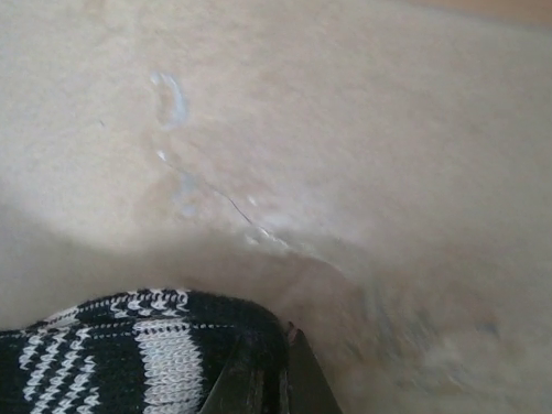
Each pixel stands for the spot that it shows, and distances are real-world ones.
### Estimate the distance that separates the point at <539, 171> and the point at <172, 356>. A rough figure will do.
The distance of the point at <539, 171> from the point at <172, 356> is about 78 millimetres.

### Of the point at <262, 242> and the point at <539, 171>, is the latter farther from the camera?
No

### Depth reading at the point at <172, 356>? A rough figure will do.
The point at <172, 356> appears at a camera distance of 90 millimetres.

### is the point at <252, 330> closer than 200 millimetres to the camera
Yes

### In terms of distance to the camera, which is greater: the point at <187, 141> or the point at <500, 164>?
In this photo, of the point at <187, 141> and the point at <500, 164>, the more distant one is the point at <187, 141>.

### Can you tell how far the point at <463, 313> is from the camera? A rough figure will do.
The distance between the camera and the point at <463, 313> comes out to 83 millimetres.

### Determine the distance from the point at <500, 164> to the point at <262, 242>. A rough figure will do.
The actual distance between the point at <500, 164> and the point at <262, 242> is close to 50 millimetres.

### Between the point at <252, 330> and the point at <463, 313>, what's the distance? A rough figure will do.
The real-world distance between the point at <252, 330> and the point at <463, 313> is approximately 40 millimetres.

